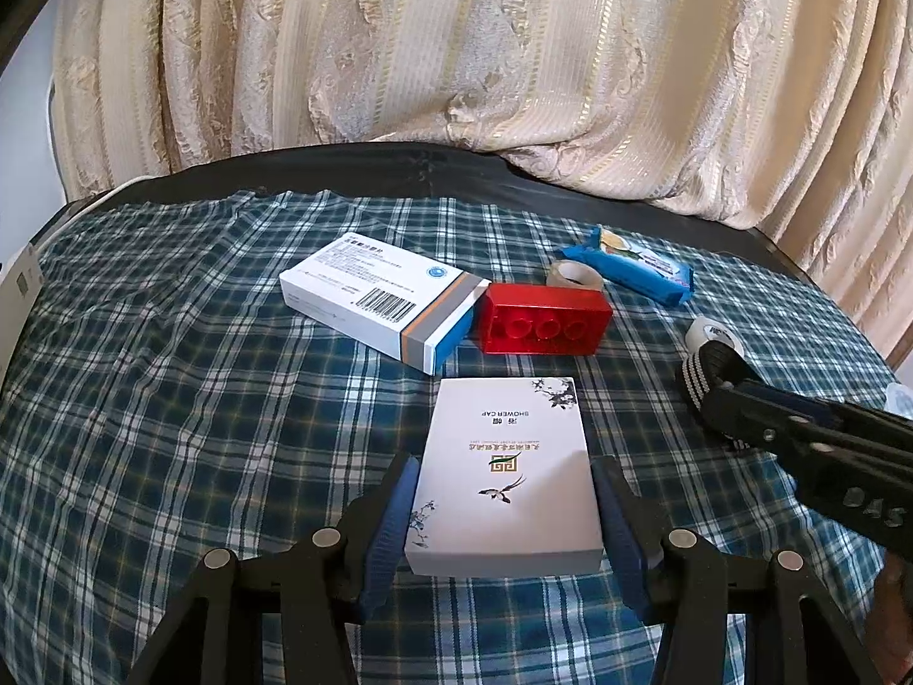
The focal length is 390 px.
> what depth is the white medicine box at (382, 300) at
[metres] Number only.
0.181
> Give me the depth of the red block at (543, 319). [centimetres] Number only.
19.0
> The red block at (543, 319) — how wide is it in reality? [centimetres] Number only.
3.6
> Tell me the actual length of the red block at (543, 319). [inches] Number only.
2.8
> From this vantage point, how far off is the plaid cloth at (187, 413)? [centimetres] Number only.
13.2
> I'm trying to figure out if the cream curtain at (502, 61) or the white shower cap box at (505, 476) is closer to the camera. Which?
white shower cap box
